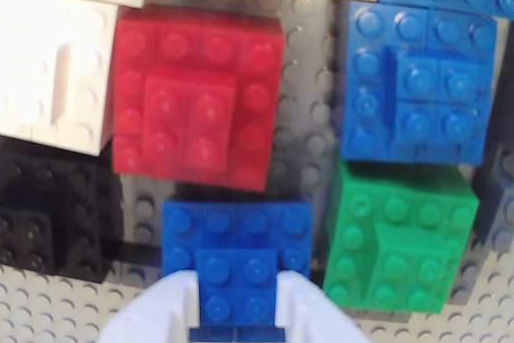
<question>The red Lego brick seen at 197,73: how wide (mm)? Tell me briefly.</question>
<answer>The width across the red Lego brick seen at 197,73 works out to 32 mm.</answer>
